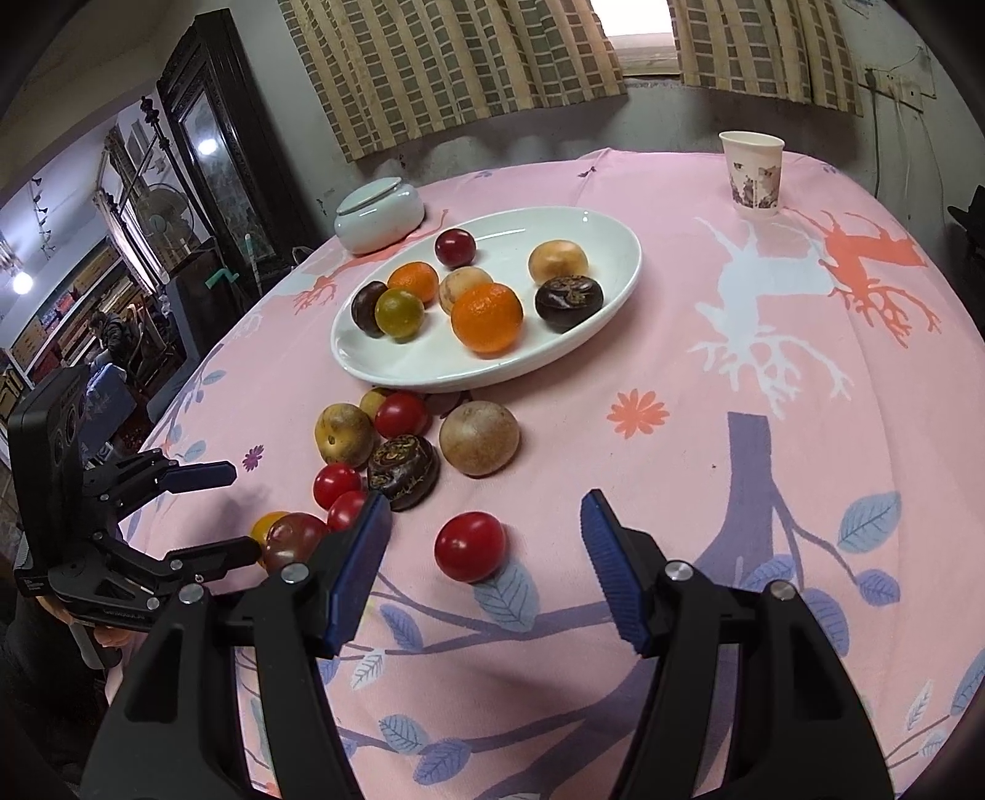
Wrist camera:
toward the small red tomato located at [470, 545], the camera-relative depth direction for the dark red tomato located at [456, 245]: closer
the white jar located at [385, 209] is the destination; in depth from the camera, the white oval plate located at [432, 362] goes farther
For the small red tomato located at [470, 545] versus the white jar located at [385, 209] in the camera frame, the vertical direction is down.
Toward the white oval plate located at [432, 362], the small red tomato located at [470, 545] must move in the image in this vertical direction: up.
